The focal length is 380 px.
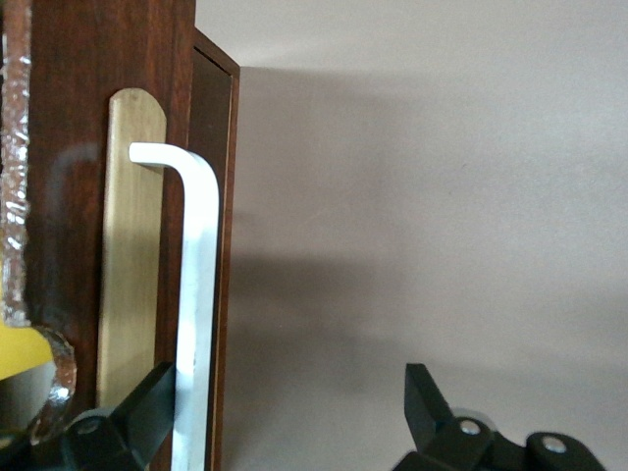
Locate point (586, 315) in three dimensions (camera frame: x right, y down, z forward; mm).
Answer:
(168, 47, 235)

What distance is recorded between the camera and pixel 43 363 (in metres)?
0.144

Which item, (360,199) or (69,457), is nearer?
(69,457)

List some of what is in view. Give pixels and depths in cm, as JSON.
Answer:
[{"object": "bar", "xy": [196, 294], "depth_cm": 13.1}]

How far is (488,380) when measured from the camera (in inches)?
9.91

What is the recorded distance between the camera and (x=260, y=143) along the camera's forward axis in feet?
0.969

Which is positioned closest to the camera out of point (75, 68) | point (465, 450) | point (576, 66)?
point (465, 450)

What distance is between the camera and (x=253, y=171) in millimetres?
297

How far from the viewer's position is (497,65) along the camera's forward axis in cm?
24.6

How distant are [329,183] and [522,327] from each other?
163mm

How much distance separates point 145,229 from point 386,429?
22.1 centimetres

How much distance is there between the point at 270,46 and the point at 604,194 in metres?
0.251

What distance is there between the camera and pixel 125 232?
14.0cm

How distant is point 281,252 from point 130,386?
161 millimetres

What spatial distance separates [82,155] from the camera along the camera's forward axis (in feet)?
0.418

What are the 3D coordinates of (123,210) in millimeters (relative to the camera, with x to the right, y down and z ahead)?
(-71, -11, 139)

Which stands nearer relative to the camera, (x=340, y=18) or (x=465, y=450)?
(x=465, y=450)

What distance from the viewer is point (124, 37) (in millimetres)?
141
